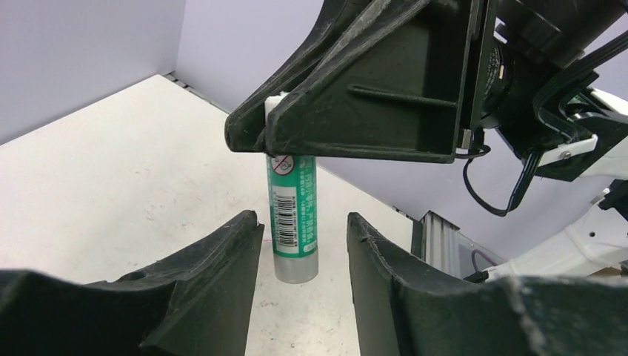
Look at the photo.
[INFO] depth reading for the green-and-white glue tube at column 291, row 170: 12 cm
